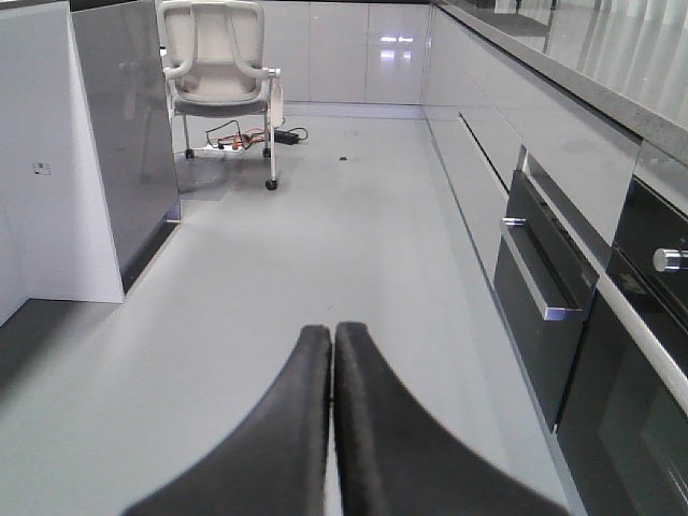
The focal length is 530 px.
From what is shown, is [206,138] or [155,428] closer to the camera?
[155,428]

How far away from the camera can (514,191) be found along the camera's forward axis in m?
1.448

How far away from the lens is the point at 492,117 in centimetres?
171.7

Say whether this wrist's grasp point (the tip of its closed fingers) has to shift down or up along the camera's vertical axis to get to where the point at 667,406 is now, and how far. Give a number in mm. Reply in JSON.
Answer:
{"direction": "down", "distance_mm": 200}

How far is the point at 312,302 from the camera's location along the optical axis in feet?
5.732

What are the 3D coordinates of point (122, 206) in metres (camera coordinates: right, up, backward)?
(-0.670, 0.085, -1.705)

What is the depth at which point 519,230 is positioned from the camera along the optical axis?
1.354 meters

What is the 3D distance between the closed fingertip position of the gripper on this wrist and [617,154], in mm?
880

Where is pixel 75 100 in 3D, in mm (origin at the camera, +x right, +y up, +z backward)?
(-687, 358, -1438)

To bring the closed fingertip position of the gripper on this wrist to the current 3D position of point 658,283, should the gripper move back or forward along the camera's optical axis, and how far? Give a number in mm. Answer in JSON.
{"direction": "forward", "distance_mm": 621}

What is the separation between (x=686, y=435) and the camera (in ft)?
2.182

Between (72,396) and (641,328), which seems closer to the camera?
(641,328)

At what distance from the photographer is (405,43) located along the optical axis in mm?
3622

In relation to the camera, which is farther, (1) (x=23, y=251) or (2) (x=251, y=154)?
(2) (x=251, y=154)

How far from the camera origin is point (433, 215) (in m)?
2.382

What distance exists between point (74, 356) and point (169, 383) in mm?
310

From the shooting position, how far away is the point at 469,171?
6.918 ft

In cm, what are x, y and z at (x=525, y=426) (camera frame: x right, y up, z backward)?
(46.9, -46.8, -130.0)

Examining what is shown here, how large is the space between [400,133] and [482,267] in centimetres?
175.2

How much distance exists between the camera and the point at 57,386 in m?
1.386

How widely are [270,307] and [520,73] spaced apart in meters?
1.007

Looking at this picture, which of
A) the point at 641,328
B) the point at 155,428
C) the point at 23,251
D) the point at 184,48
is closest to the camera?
the point at 641,328

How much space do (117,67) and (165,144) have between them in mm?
469

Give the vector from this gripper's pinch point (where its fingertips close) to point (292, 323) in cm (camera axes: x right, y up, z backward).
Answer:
(-12.1, -24.7, -152.6)

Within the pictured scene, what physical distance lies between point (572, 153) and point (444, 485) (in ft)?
3.625

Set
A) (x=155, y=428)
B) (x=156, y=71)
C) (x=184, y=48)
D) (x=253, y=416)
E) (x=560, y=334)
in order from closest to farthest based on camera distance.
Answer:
(x=253, y=416), (x=560, y=334), (x=155, y=428), (x=156, y=71), (x=184, y=48)

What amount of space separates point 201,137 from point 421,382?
2381mm
